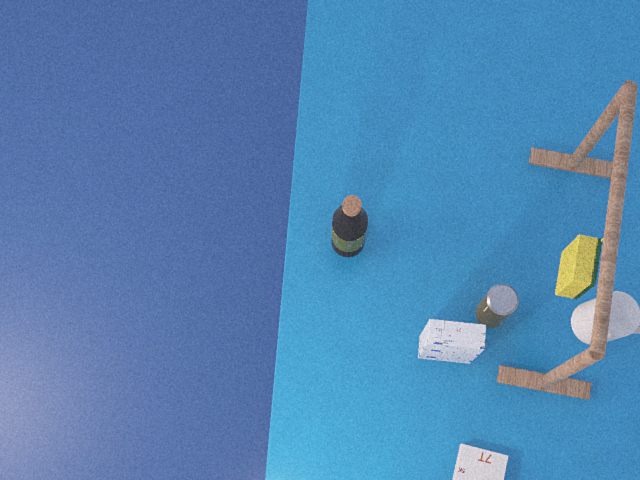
Q1. Which is nearer in depth, the bottle @ (349, 227) or the surface at (128, 93)?
Options: the surface at (128, 93) | the bottle @ (349, 227)
A1. the bottle @ (349, 227)

Q2. how far apart the bottle @ (349, 227) and the can @ (497, 305)
No need to be exact.
A2. 1 foot

Q3. From this vantage point, how far off is the can @ (497, 305)?
Options: 11 feet | 8 feet | 16 feet | 6 feet
A3. 6 feet

Q4. Can you tell how far the box @ (451, 341) is from the camera?
Options: 4 feet | 5 feet
A4. 5 feet

Q5. Quick one: depth of the sponge @ (578, 267)?
Options: 3 feet | 2 feet | 5 feet
A5. 5 feet

Q6. Could you figure out which of the surface at (46, 376) and the surface at (343, 239) is farther away?
Options: the surface at (46, 376) | the surface at (343, 239)
A6. the surface at (46, 376)

Q7. Is the camera closer to the surface at (42, 45) than to the surface at (502, 315)?
Options: Yes | No
A7. No

